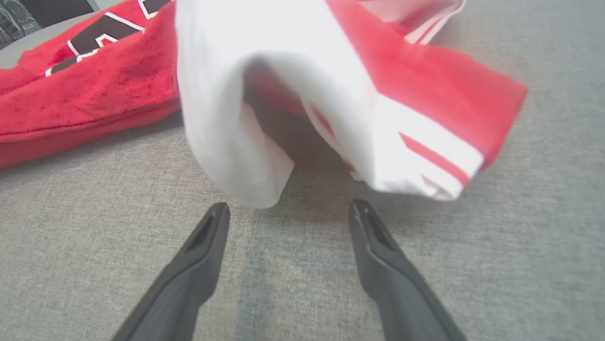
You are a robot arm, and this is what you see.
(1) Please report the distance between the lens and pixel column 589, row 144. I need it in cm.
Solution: 11.2 cm
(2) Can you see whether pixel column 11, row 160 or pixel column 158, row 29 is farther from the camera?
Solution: pixel column 11, row 160
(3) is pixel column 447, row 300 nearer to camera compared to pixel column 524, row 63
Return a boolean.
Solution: true
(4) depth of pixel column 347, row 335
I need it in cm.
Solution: 9.6 cm
